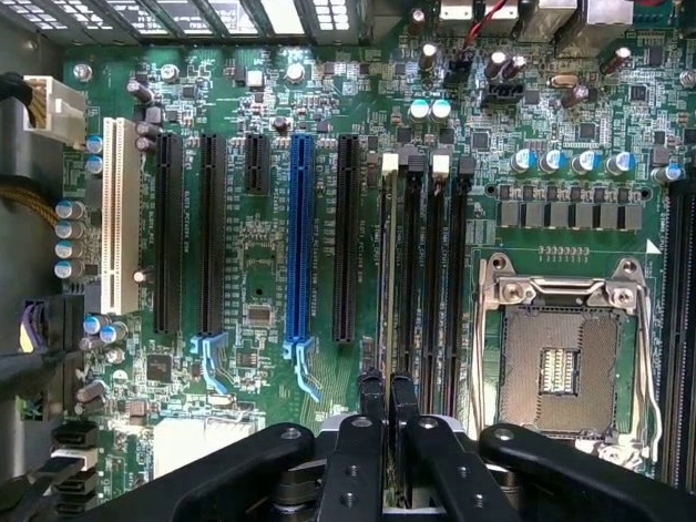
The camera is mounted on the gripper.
| the spot at pixel (293, 270) distance to camera (metres) | 0.19 |
| lens-to-spot at pixel (377, 308) distance (metres) | 0.20 |
| distance camera to the spot at pixel (610, 109) (metres) | 0.19 |
| true distance the spot at pixel (293, 270) to the spot at pixel (377, 308) (metres) | 0.04 |
| the spot at pixel (637, 399) distance to camera (metres) | 0.19 |
| the spot at pixel (509, 30) depth (from camera) (metres) | 0.18 |
| viewer distance to the spot at pixel (606, 71) (metres) | 0.19 |
